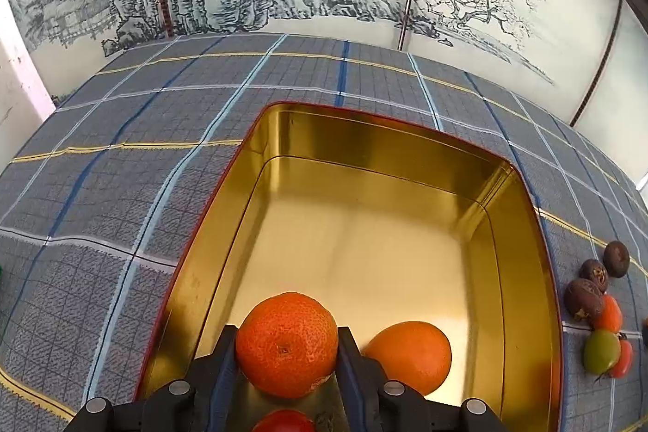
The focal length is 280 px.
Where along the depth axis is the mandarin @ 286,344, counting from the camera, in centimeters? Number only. 9.5
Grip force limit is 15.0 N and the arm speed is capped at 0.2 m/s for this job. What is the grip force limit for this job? 15.0 N
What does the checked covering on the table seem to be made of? It seems to be made of woven fabric.
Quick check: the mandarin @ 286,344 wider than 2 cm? yes
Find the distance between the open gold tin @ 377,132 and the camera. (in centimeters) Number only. 16.1
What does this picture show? A gripper holds an orange fruit over an open gold-coloured container on a checked cloth, with more small fruits lying off to the right.
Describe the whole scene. A dark two-fingered gripper is holding a round orange fruit over a shiny gold container that has another orange item and a red one near it. The container sits on a grey-blue checked cloth with yellow, white and blue lines. A group of small dark, red and green fruits lies to the right, and a surface with ink-style landscape drawings is behind.
